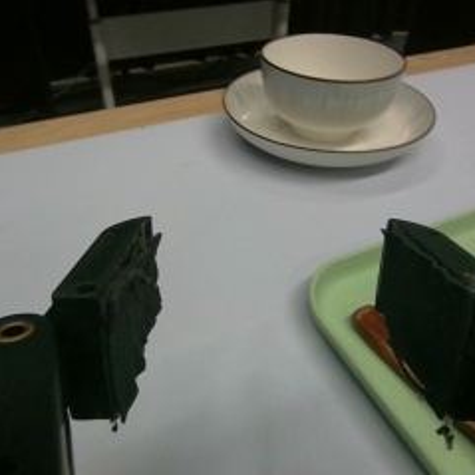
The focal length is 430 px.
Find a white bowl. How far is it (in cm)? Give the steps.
Position in the image: (344, 92)
Opposite edges: (265, 87), (398, 87)
Apparent span = 398 − 265 = 133 px
Real span ≈ 10.1 cm
Distance = focal length × real span / apparent span = 430 × 10.1 / 133 = 32.7 cm
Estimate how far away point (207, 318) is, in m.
0.237
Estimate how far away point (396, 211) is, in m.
0.311
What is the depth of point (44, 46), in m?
1.681
